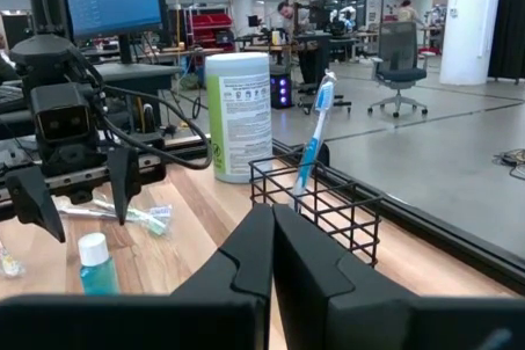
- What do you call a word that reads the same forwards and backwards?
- It's called a palindrome, like "level".
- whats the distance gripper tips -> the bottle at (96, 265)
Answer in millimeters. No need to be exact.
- 229 mm.
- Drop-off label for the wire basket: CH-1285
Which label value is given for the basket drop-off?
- CH-1285
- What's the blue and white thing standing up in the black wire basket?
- It's a toothbrush, standing with its bristles up.
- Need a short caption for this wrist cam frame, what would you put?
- Robot grippers over a toiletries table
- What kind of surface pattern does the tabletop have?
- It has a wood grain pattern in light brown strips.
